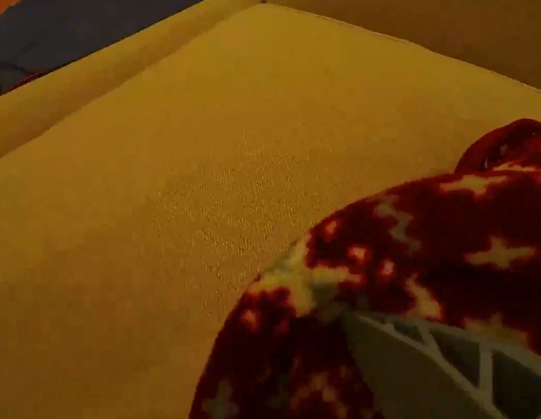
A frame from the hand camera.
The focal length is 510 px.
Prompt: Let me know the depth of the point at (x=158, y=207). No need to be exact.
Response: 440 millimetres

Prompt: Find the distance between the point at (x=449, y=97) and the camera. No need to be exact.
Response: 542 millimetres

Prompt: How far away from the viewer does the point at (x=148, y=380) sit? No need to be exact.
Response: 333 millimetres

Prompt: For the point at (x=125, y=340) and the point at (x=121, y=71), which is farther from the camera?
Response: the point at (x=121, y=71)

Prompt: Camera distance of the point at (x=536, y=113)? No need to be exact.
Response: 533 millimetres

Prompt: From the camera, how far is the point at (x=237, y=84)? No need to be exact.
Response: 578 millimetres

